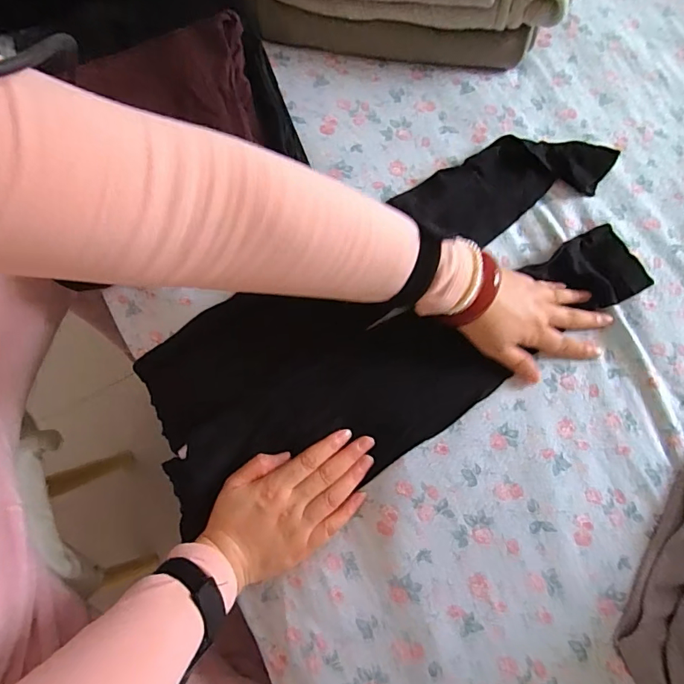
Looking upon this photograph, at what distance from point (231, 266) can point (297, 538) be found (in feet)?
0.815

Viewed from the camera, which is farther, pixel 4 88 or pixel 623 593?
pixel 623 593

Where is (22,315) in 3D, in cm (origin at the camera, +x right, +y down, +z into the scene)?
(-32.2, -2.7, 45.6)

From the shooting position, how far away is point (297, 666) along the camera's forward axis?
0.382 meters

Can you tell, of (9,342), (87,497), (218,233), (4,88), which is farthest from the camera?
(87,497)

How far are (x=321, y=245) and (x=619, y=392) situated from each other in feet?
1.075

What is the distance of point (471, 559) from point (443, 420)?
118 millimetres

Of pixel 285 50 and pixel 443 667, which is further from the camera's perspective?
pixel 285 50

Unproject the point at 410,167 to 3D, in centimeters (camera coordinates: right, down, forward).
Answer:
(7.1, -18.1, 47.2)

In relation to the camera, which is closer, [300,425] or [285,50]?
[300,425]

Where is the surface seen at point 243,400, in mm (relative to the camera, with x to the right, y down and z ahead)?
(-93, 56, 428)

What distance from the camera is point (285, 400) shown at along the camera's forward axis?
0.428 metres

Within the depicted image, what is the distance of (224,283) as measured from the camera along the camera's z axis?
0.282 meters

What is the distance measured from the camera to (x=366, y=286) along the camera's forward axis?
322 millimetres

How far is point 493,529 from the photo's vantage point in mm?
390

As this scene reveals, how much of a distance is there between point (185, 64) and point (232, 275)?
0.879ft

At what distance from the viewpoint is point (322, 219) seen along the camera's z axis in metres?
0.278

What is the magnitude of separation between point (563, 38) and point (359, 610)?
2.148 ft

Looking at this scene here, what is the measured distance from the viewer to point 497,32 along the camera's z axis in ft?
1.571

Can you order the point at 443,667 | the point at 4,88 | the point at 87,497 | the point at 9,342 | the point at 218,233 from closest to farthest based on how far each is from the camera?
the point at 4,88, the point at 218,233, the point at 443,667, the point at 9,342, the point at 87,497

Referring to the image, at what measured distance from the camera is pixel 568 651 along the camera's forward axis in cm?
36.3

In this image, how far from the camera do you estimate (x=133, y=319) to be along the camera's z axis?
46.2 centimetres

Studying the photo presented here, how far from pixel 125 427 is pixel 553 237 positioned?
0.802 m
